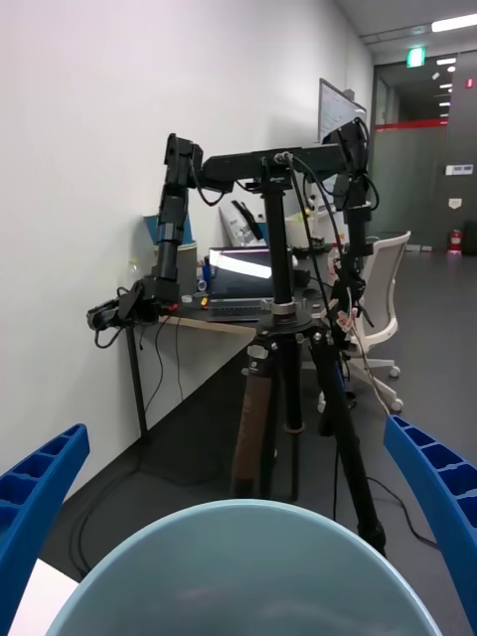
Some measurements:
### How far from the camera would you say the surface at (291, 278) is?
(A) 0.68 m
(B) 0.31 m
A

### How far from the camera would you say the surface at (277, 180) is?
(A) 1.08 m
(B) 1.93 m
(C) 0.61 m
C

### How far from the camera would you say the surface at (445, 47) is?
(A) 2.83 m
(B) 5.31 m
B

### How far from the camera would you say the surface at (378, 592) is?
(A) 0.18 m
(B) 0.11 m
(C) 0.07 m
A

